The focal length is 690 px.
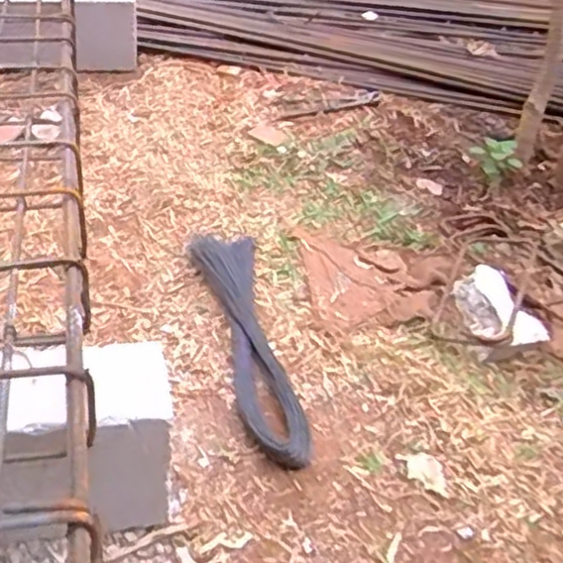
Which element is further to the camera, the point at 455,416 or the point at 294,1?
the point at 294,1

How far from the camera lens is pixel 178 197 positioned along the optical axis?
1.30 metres

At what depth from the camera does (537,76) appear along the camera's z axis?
5.003ft

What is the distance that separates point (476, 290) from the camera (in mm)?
1129

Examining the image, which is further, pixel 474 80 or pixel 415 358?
pixel 474 80

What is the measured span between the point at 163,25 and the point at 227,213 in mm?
839

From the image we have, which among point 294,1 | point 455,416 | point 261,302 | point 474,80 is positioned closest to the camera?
point 455,416

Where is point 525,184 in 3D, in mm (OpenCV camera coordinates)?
(463, -201, 1445)

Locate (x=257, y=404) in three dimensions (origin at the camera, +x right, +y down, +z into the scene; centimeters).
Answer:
(-4.0, 15.5, 97.0)

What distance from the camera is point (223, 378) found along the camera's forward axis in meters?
1.01

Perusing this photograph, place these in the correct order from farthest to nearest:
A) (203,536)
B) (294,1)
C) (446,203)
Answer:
1. (294,1)
2. (446,203)
3. (203,536)

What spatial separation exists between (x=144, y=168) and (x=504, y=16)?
3.688 feet

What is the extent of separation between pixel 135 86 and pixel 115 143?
0.26 meters

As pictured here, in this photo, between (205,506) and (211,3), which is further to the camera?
(211,3)

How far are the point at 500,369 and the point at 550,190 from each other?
0.51 meters

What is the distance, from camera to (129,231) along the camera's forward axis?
3.989 ft

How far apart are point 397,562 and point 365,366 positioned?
26.8cm

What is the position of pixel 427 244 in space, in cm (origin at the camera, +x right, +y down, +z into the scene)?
(23.7, -7.3, 124.4)

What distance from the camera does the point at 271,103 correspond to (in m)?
1.57

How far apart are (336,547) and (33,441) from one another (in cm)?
36.9

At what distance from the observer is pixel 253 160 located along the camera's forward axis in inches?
55.75

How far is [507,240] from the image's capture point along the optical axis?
4.161ft

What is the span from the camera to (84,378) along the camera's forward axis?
0.61 meters
